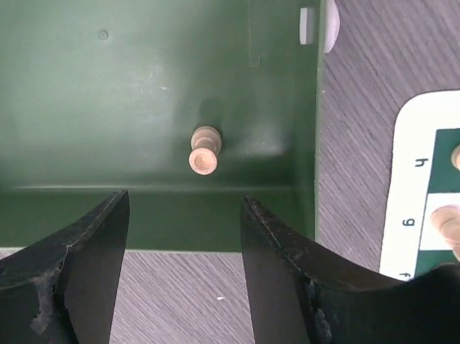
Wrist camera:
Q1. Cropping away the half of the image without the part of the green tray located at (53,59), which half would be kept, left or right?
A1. left

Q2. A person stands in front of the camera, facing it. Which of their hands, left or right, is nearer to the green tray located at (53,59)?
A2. right

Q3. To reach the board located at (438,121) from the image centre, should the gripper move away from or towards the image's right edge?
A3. towards

